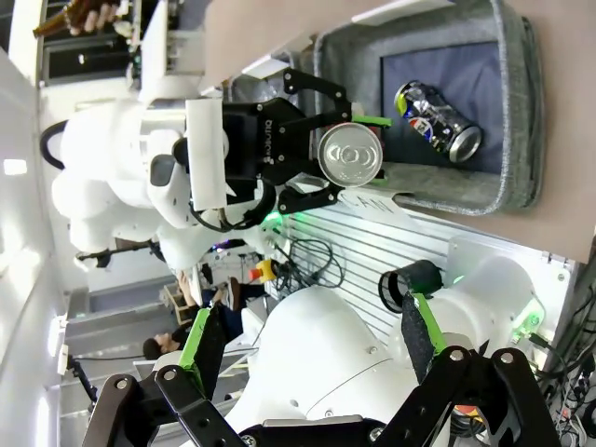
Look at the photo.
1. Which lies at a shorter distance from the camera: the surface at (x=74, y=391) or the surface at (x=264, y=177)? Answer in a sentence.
Of the surface at (x=74, y=391) and the surface at (x=264, y=177), the shallower in depth is the surface at (x=264, y=177).
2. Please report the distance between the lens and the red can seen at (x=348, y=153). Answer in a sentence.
From the viewpoint of this photo, the red can seen at (x=348, y=153) is 27.9 cm away.
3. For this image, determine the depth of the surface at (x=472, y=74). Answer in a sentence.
The distance between the lens and the surface at (x=472, y=74) is 34.4 cm.
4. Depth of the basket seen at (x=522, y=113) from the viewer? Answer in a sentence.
Looking through the camera, the basket seen at (x=522, y=113) is about 25.9 cm away.
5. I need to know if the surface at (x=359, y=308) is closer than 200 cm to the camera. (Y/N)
Y
